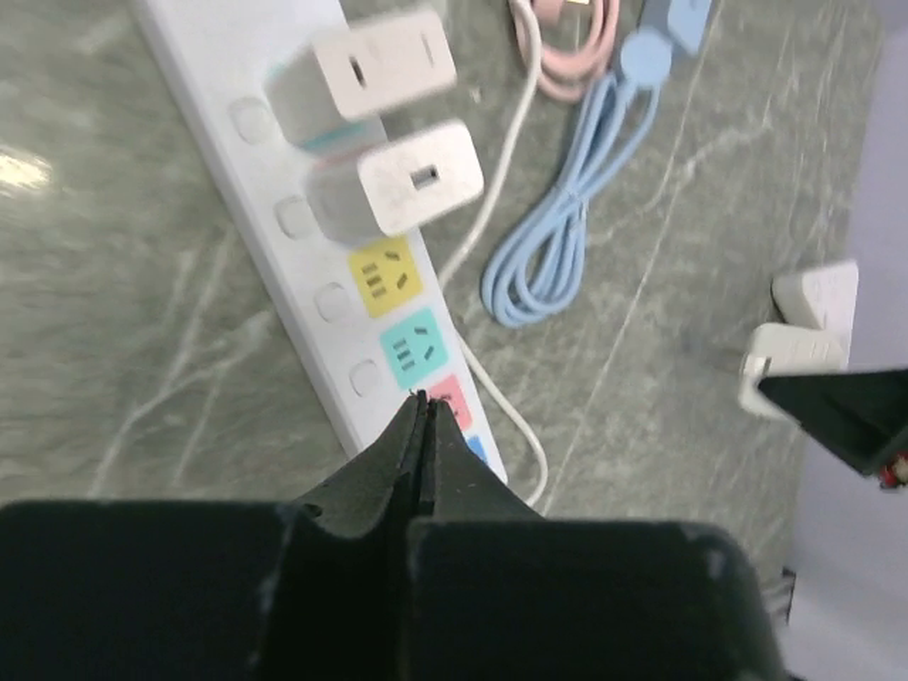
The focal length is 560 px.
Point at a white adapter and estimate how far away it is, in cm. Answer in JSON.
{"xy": [363, 70], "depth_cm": 19.4}
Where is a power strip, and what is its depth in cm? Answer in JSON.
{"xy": [363, 311], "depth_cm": 26.9}
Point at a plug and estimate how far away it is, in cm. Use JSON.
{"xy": [683, 20], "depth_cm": 38.9}
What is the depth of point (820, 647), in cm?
71.2
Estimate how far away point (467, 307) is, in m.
0.345
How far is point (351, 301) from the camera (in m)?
0.264
